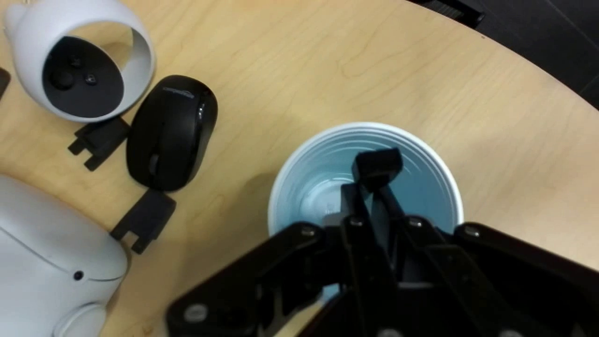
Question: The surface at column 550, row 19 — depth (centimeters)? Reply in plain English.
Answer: It's 110.5 cm away.

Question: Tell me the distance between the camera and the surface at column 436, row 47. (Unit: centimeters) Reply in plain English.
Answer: The camera is 31.1 cm from the surface at column 436, row 47.

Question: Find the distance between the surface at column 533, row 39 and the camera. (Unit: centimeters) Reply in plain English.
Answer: Looks like 109.6 cm.

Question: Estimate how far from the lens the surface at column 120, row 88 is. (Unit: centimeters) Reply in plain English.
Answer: Somewhere near 29.2 cm.

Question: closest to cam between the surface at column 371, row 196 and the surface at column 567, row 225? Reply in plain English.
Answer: The surface at column 371, row 196 is in front.

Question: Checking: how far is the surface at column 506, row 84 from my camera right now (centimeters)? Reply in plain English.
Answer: That's 30.6 cm.

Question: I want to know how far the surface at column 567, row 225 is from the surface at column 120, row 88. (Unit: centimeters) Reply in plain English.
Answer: Straight line: 39.5 cm.

